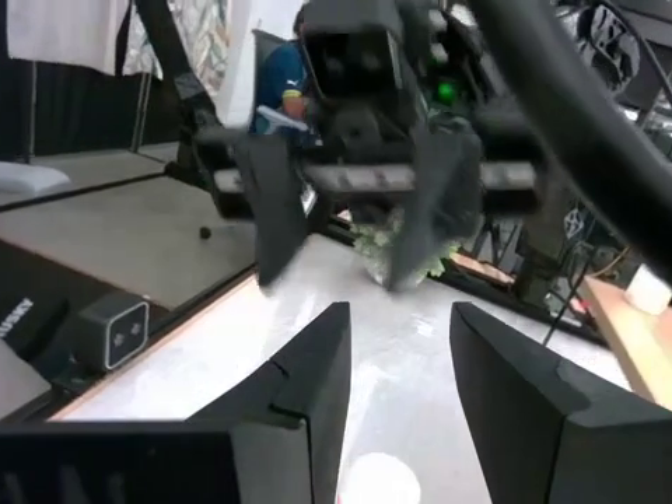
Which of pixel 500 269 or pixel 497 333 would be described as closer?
pixel 497 333

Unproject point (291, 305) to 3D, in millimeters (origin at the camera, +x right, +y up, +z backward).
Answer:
(-49, -62, -527)

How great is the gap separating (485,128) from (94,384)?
0.32m

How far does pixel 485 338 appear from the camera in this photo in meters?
0.08

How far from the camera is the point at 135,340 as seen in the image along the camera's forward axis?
371 millimetres

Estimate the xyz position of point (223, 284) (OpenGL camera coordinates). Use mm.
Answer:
(-127, -37, -527)

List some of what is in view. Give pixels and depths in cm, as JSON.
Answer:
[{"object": "white round cap", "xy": [378, 482], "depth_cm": 32.9}]

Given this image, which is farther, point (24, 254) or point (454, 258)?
point (24, 254)

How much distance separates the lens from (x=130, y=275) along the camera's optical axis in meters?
2.21

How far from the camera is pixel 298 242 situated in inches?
8.96

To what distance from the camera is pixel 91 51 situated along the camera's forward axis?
313.6 cm

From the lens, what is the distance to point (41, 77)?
2947 mm

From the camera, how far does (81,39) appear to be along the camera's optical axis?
10.036 feet

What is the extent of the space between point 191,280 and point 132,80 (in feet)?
6.58

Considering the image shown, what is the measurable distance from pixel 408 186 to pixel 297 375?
0.17 metres

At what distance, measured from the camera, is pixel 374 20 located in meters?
0.20

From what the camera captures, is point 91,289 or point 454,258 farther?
point 91,289

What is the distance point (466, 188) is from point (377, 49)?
76mm
